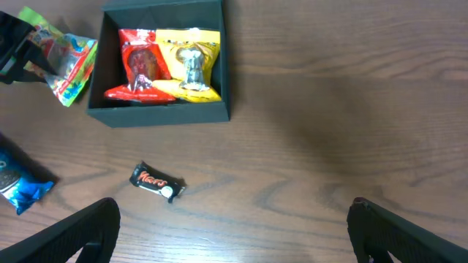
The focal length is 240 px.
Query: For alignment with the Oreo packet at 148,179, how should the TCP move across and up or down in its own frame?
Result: left: 12.6 cm and down: 14.3 cm
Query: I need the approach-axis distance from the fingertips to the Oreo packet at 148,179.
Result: 22.0 cm
